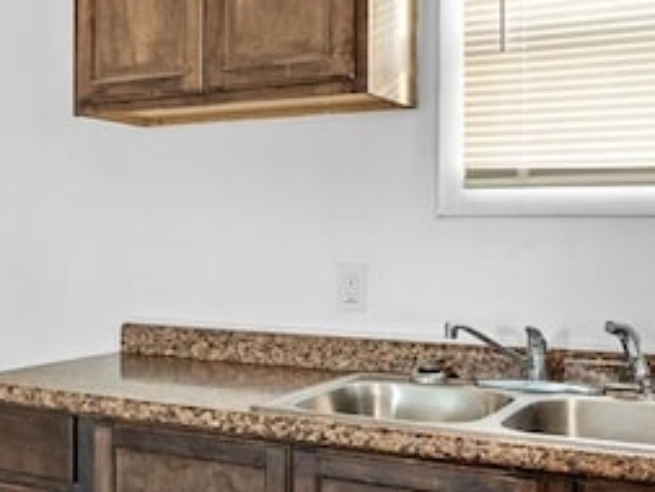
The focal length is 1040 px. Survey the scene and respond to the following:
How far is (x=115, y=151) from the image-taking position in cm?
294

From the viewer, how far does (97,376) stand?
2.41m

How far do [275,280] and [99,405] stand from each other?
73cm

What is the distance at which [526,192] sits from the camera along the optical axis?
2.48 m

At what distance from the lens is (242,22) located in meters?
2.39

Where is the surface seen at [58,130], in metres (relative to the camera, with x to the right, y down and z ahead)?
(-0.80, -0.34, 3.02)

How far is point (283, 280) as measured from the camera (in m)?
2.73

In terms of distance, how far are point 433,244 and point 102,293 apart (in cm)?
100

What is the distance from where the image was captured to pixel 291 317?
272 centimetres

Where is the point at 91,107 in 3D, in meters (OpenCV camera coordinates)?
(-0.60, -0.35, 2.59)

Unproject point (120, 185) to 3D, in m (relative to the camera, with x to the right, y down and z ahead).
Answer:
(-0.60, -0.18, 2.93)

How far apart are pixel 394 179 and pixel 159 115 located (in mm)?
633

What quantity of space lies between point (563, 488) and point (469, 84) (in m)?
1.09

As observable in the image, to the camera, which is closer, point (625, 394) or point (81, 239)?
point (625, 394)

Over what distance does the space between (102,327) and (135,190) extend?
414 mm

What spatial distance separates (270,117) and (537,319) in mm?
838

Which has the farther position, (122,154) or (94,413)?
(122,154)

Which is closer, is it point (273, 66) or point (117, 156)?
point (273, 66)

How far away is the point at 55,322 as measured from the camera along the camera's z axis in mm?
3032

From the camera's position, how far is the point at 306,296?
270 centimetres

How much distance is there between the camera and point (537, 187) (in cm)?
249
